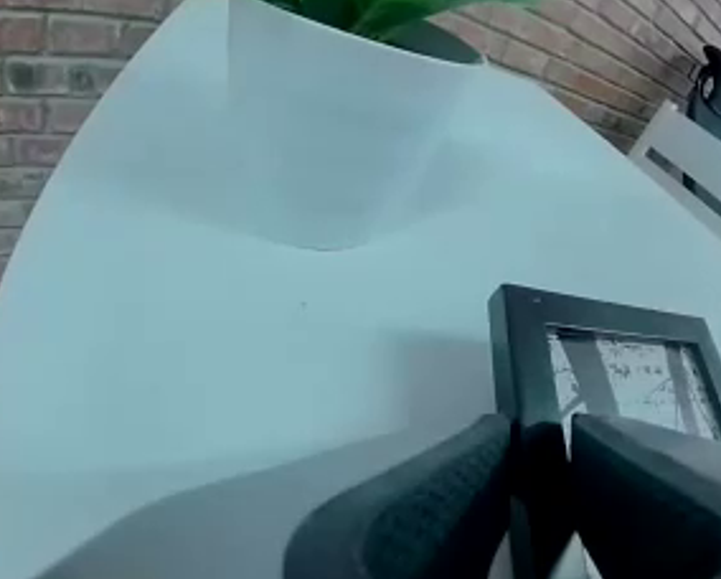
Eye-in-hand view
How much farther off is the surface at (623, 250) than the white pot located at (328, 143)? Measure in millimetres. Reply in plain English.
Something like 111 mm.
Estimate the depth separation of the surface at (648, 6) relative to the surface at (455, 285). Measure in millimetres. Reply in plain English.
Just about 348 mm.
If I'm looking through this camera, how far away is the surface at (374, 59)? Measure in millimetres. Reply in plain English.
Close to 107 mm.
